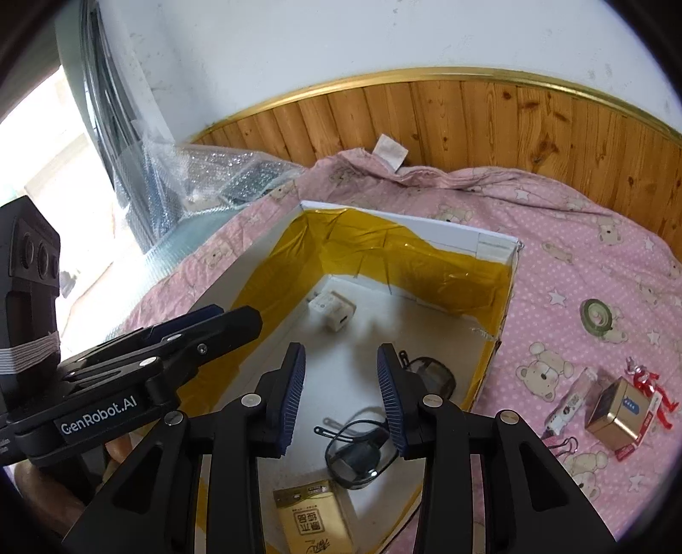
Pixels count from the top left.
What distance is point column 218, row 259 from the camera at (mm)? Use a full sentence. The camera is separated from point column 218, row 259 by 442 millimeters.
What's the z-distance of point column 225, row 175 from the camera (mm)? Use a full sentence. Measured from the camera, point column 225, row 175 is 648 millimeters away.
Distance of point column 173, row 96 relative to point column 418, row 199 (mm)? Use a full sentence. Point column 173, row 96 lies at a distance from point column 418, row 199 of about 864 millimeters.
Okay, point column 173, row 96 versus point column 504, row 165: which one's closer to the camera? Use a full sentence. Between point column 173, row 96 and point column 504, row 165, the one that comes first in depth is point column 504, row 165.
